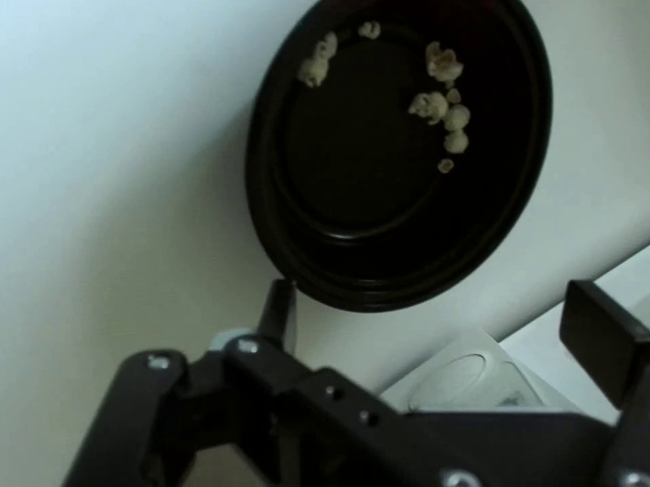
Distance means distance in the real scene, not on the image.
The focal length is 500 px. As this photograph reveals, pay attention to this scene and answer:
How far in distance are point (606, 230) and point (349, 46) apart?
1.038 ft

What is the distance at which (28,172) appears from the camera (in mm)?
239

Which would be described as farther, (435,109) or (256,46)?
(435,109)

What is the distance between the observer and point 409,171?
308mm

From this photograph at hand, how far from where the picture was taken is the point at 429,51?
275mm

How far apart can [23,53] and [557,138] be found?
344 millimetres

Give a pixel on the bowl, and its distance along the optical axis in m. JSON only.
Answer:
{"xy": [359, 155], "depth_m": 0.292}

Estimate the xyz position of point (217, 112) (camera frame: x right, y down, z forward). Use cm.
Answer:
(-5.7, -6.9, 26.3)

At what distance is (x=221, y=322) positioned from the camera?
0.32 metres

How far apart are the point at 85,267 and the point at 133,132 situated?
7.8cm

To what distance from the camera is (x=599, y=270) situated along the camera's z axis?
463 millimetres

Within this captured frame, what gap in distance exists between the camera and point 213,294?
0.30 metres

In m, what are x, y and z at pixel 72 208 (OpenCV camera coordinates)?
(-0.127, -0.018, 0.253)

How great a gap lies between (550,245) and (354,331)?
0.19 metres

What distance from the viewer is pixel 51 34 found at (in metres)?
0.22

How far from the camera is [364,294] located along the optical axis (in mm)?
283

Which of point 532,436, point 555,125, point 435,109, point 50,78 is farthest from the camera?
point 555,125
